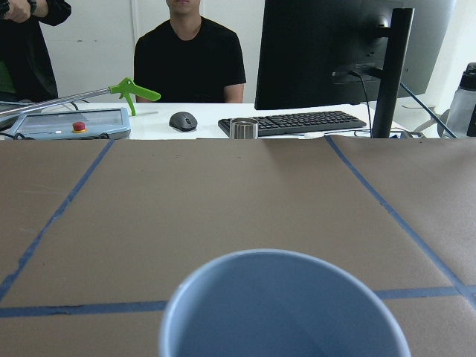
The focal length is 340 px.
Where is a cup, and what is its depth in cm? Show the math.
Location: (243, 128)
Edges: (230, 128), (257, 128)
Size in the image = 257 - 230 = 27 px
Physical size ≈ 5.6 cm
Depth = focal length * physical size / size in the image = 340 * 5.6 / 27 = 70.5 cm
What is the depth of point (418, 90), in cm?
91.2
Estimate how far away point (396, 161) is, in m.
0.576
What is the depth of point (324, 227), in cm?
38.9
